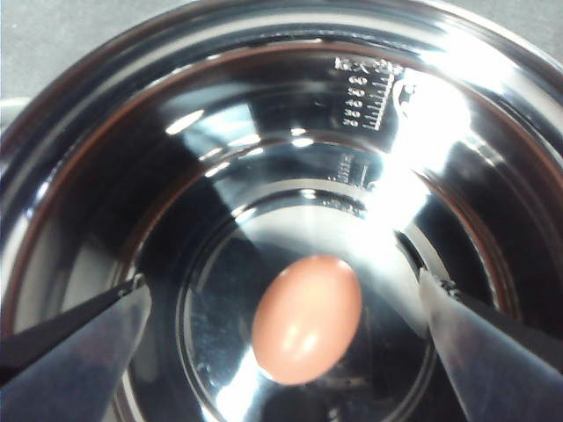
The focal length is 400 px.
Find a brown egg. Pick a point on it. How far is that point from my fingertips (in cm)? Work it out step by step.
Where the fingertips would meet: pixel (288, 286), depth ~ 13.4 cm
Brown egg: pixel (307, 318), depth ~ 16.2 cm
Ahead = object depth - fingertip depth = 16.2 - 13.4 = 2.8 cm
Right of the fingertips ~ 0.8 cm
Down from the fingertips ~ 1.9 cm
Total distance = sqrt(ahead**2 + right**2 + down**2) = sqrt(2.8**2 + 0.8**2 + 1.9**2) = 3.5 cm
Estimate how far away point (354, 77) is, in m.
0.178
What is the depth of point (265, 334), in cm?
16.9
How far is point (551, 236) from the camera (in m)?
0.154
